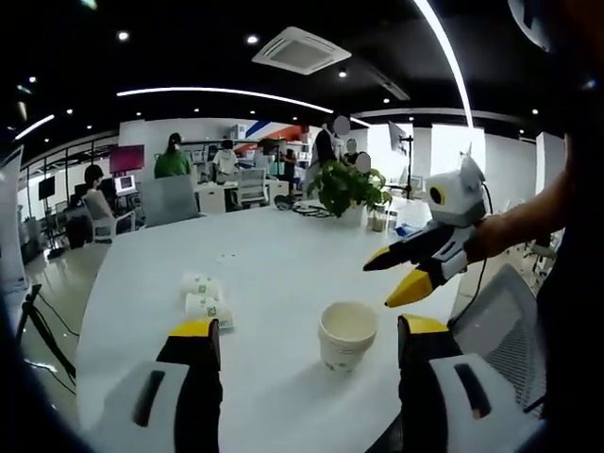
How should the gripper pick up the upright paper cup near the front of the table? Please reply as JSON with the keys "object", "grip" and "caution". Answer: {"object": "upright paper cup", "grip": "close the fingers gently on opposite sides of the cup and lift straight up", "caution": "use light force so the thin wall is not crushed"}
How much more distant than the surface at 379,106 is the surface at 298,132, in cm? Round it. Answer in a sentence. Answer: From the camera, the surface at 298,132 is more distant than the surface at 379,106 by 193 centimetres.
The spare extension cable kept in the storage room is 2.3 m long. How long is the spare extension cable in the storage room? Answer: The spare extension cable is 2.3 m long.
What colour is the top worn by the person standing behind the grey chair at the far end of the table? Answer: The person's top is green.
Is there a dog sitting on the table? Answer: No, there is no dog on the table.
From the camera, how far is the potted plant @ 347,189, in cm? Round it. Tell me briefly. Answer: The potted plant @ 347,189 is at a depth of 82 centimetres.
